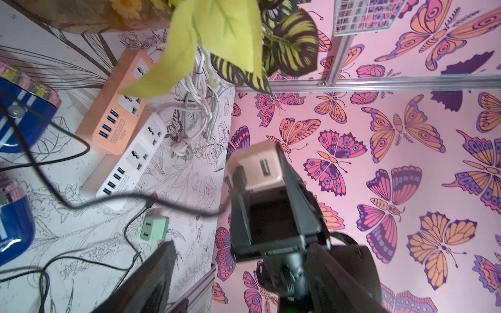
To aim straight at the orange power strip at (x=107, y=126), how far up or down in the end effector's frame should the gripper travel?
Up 1.1 centimeters
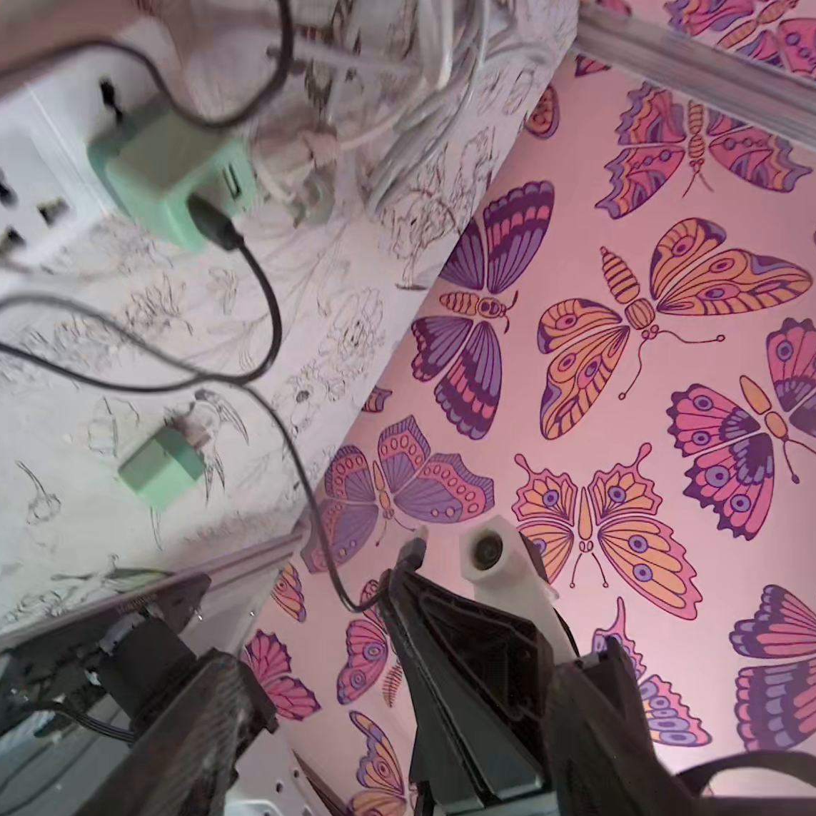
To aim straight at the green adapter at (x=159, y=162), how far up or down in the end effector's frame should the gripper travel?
Up 8.7 centimeters
